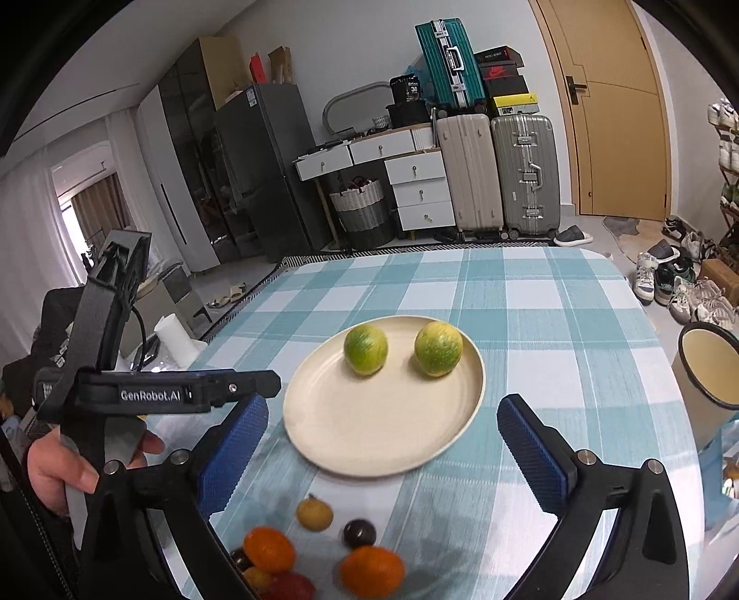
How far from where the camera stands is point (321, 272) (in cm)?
60.3

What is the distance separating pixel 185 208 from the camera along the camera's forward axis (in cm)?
238.5

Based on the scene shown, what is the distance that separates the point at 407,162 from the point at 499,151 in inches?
21.67

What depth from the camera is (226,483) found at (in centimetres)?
7.0

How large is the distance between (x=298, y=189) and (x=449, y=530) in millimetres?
2152

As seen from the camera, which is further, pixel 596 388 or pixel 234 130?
pixel 234 130

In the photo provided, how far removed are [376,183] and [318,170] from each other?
1.334 ft

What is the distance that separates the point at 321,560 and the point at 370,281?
436mm

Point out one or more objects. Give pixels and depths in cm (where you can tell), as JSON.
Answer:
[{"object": "cream enamel mug", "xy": [707, 369]}, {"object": "cream plate", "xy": [370, 429], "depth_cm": 25.6}, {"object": "white paper roll", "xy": [175, 336], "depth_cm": 58.4}]

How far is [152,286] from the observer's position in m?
0.98

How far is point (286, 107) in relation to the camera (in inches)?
64.16

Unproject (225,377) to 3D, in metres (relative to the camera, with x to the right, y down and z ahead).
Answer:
(-0.115, 0.043, 0.182)

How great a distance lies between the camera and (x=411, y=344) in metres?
0.33

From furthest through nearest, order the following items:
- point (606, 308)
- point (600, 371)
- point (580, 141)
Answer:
point (580, 141)
point (606, 308)
point (600, 371)

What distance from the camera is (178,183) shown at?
2.20 m

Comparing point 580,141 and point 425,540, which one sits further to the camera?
point 580,141

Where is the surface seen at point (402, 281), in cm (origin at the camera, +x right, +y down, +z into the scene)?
(3.4, -6.4, 48.0)

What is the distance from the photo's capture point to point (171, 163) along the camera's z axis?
205.0cm
